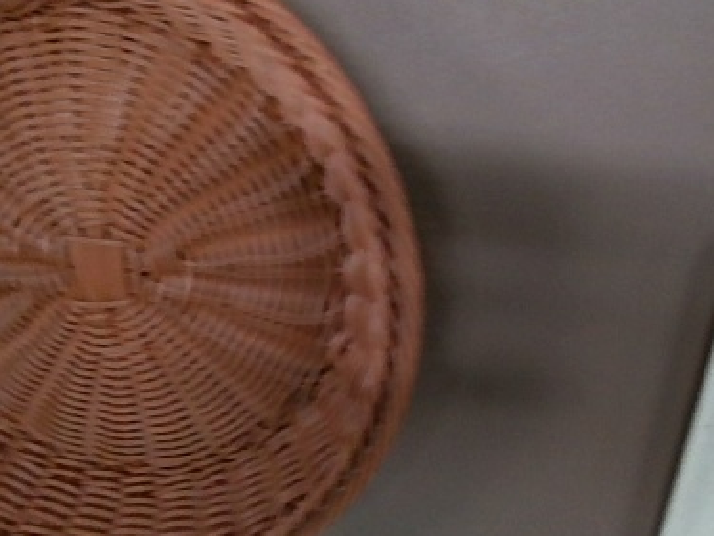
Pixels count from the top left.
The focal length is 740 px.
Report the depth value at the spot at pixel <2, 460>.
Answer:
Somewhere near 14.7 inches.
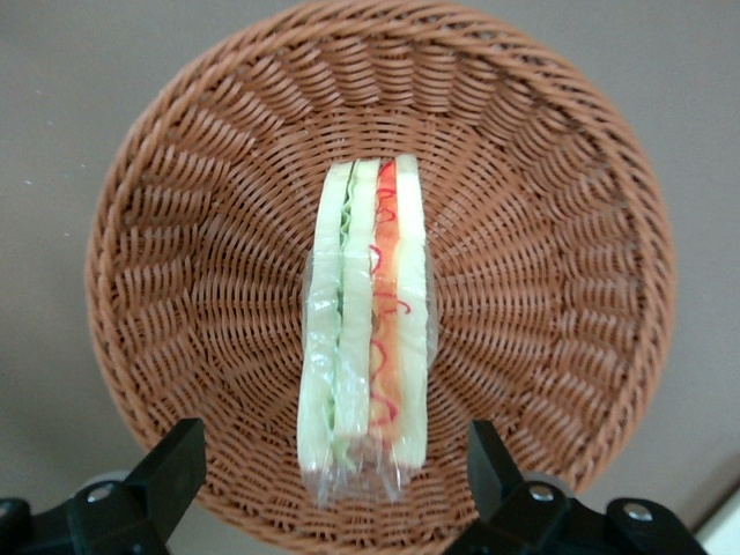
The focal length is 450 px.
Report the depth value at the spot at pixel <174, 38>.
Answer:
Somewhere near 9.9 inches.
